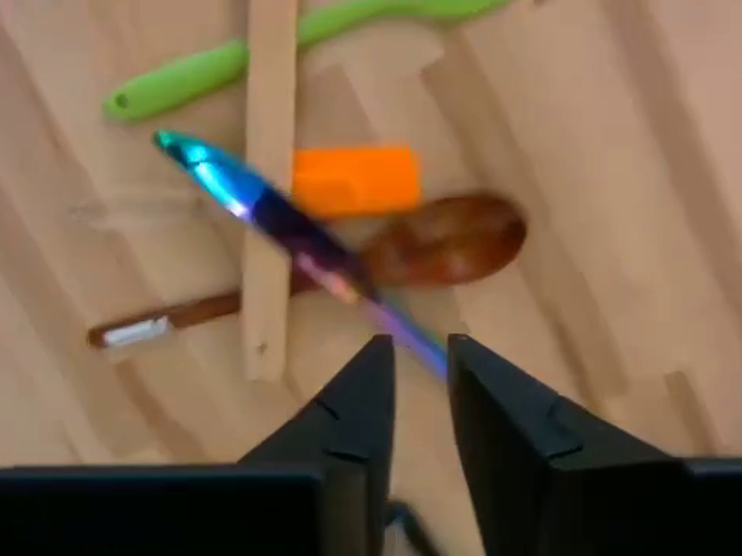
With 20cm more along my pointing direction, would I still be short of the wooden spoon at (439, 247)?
no
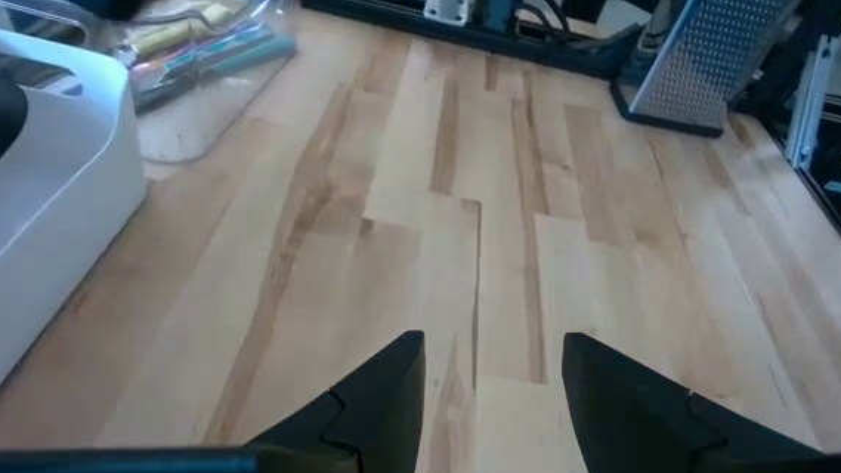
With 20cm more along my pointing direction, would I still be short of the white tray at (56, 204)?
no
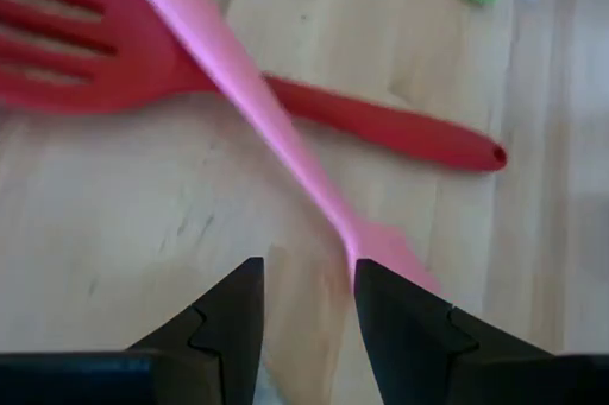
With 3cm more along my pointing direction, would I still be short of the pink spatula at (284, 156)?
yes
